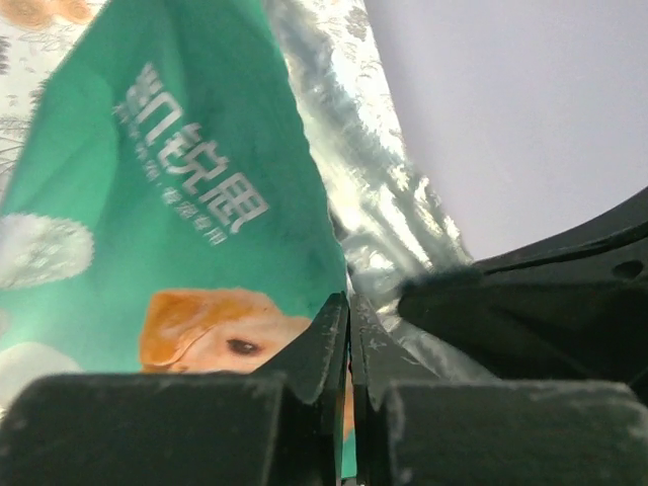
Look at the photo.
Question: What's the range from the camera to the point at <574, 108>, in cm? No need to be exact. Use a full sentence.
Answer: Relative to the camera, the point at <574, 108> sits at a depth of 60 centimetres.

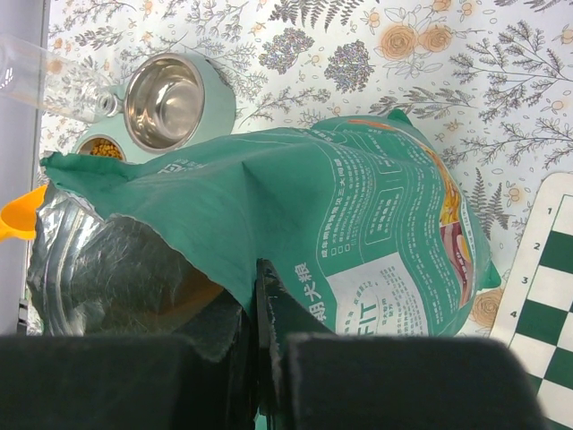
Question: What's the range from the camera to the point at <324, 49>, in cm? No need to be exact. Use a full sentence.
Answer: Relative to the camera, the point at <324, 49> sits at a depth of 49 centimetres.

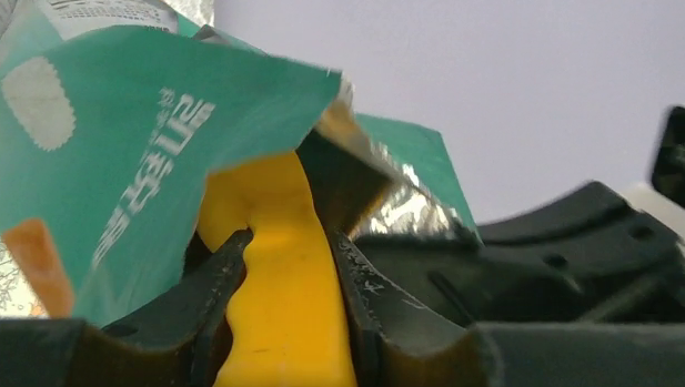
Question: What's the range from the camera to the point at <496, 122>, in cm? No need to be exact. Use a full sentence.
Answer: Relative to the camera, the point at <496, 122> sits at a depth of 83 centimetres.

